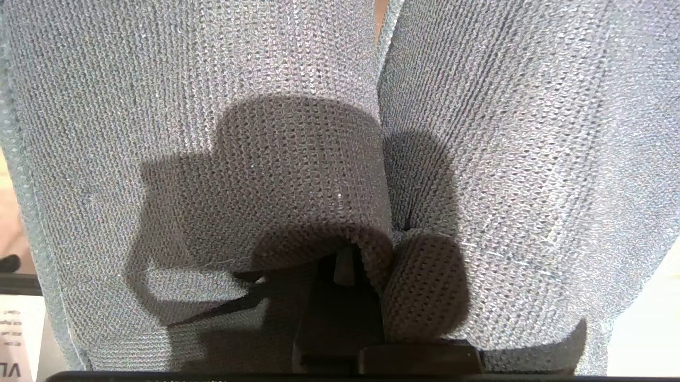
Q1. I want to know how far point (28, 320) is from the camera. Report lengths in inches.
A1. approximately 12.7 inches

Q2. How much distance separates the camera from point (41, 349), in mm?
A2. approximately 325 millimeters

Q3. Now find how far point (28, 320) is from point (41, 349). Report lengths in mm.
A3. approximately 31 millimeters

